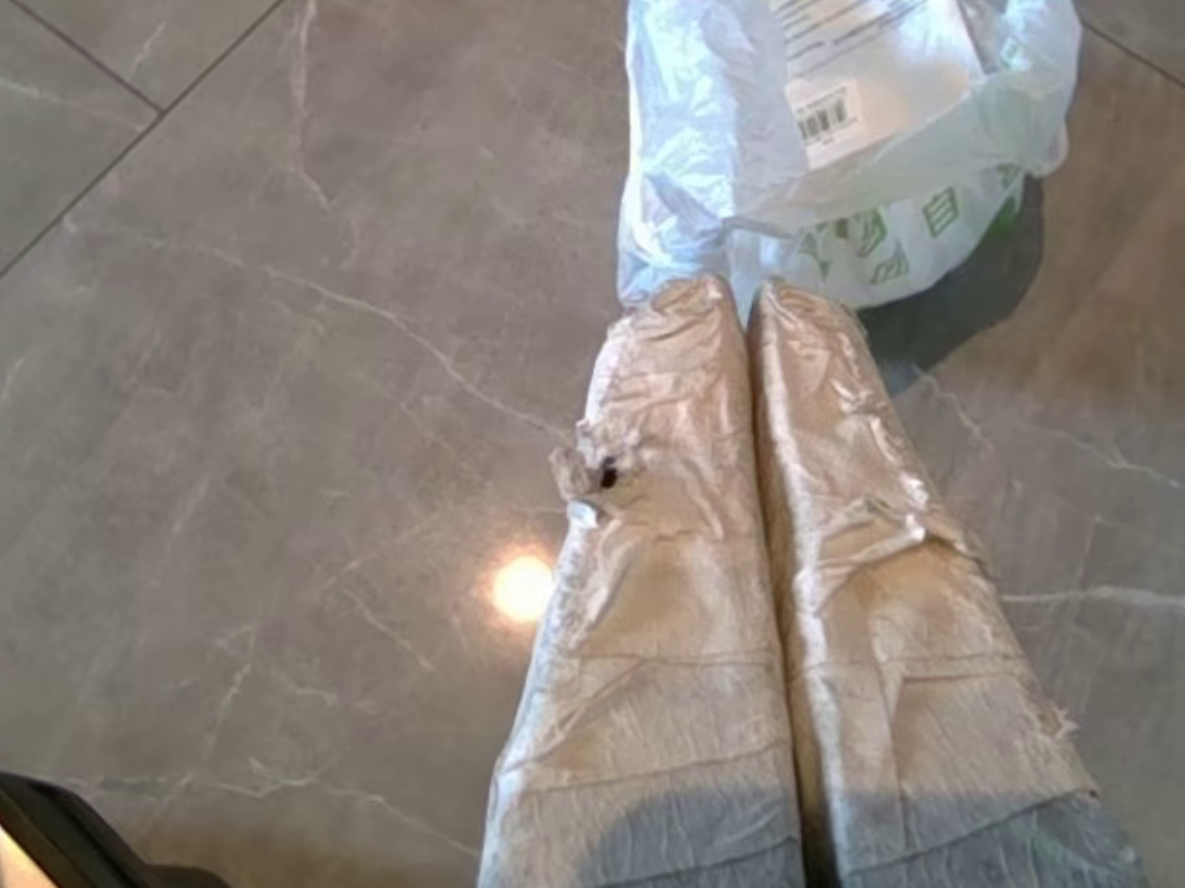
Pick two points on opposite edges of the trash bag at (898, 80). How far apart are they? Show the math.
Actual span ≈ 20.5 cm
Edges: (629, 70), (1072, 87)
Apparent span = √((1072 - 629)² + (87 - 70)²) = 443 px
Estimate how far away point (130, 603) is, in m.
0.68
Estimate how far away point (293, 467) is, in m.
0.70
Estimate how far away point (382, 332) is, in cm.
72.8
